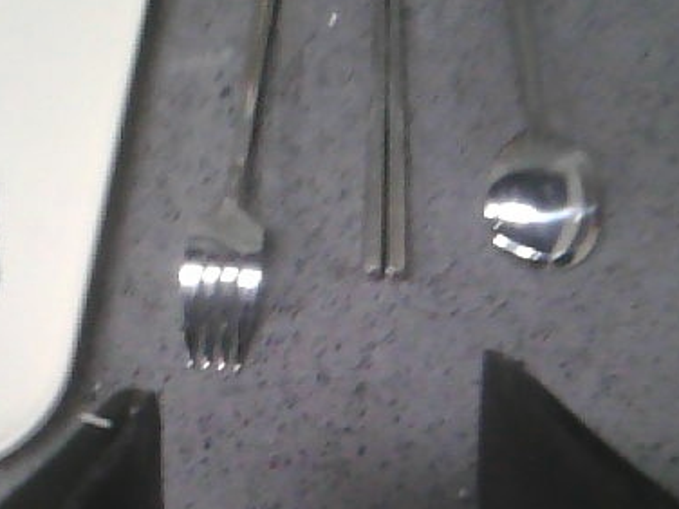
Could you work out the distance between the spot at (674, 190) and the spot at (47, 141)?
A) 21.3 cm B) 10.2 cm
=> A
The spot at (421, 22) vs the spot at (313, 329): is the first one nearer the camera?
A) No B) Yes
=> A
What is the distance between the camera and the spot at (82, 67)?
A) 31.8 cm B) 53.0 cm C) 19.1 cm
=> A
What's the range from the camera to the spot at (47, 141)?
A) 48.1 cm B) 19.0 cm C) 12.0 cm D) 30.3 cm
=> D
Is the spot at (674, 190) at less than 40 cm from the camera?
A) No B) Yes
=> B
Which one is more distant from the lens: the spot at (219, 271) or the spot at (156, 497)?
A) the spot at (156, 497) B) the spot at (219, 271)
=> B
What's the length of the vector from the spot at (219, 271) to the spot at (313, 329)?
A) 5.0 cm B) 3.6 cm C) 2.5 cm D) 7.0 cm
=> B
